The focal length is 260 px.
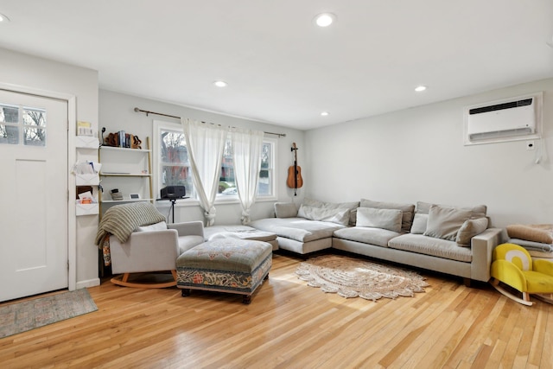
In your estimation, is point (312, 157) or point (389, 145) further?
point (312, 157)

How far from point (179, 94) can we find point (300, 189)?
3.42 meters

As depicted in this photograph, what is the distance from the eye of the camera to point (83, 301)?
103 inches

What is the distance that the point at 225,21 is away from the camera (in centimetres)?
210

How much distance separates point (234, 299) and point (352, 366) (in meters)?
1.36

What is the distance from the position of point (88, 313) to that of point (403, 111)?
16.7 ft

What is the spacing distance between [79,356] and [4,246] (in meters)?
1.60

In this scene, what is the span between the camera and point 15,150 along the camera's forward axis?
8.53 feet

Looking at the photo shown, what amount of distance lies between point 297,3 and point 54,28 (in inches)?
80.6

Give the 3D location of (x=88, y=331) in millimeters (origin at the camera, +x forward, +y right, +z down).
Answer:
(2098, -1506, 1177)

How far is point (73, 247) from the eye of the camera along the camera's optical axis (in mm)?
2855

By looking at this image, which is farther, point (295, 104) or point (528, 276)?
point (295, 104)

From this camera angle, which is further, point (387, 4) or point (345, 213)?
point (345, 213)

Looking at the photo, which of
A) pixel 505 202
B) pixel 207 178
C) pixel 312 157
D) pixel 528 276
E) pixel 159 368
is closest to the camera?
pixel 159 368

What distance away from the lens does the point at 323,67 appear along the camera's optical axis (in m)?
2.94

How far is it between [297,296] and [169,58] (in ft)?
9.29

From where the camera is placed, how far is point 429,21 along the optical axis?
208 cm

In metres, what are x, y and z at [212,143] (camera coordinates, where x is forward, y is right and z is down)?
(4.61, -1.12, -0.73)

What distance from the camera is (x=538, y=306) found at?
250cm

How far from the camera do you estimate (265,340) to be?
1.96 m

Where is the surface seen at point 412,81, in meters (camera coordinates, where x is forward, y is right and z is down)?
(3.32, 1.73, -1.30)

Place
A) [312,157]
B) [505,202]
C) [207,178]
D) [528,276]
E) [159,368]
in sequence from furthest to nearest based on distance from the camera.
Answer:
[312,157] > [207,178] > [505,202] > [528,276] > [159,368]

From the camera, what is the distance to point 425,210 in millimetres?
4055
